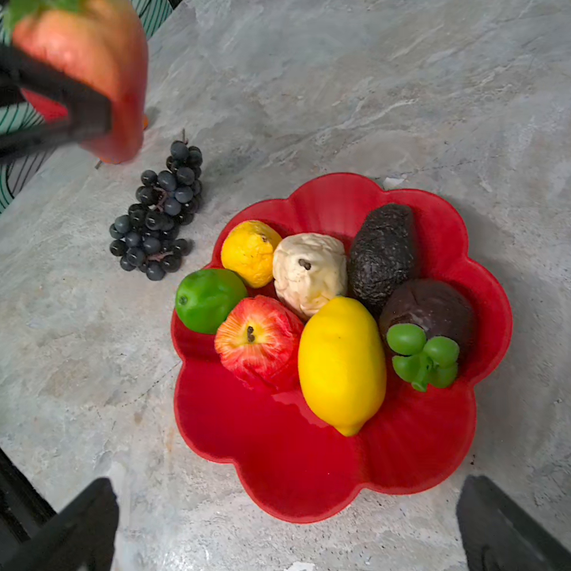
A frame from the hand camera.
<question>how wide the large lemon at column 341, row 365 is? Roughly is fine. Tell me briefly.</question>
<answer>Something like 0.06 m.</answer>
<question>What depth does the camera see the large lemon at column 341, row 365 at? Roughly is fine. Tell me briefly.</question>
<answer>Estimated at 0.26 m.</answer>
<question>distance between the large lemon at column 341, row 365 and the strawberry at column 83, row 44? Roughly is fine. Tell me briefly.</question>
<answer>approx 0.21 m</answer>
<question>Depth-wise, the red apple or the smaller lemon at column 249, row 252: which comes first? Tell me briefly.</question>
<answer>Looks like the red apple.</answer>
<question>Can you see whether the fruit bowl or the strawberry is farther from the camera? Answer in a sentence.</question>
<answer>The more distant is the fruit bowl.</answer>
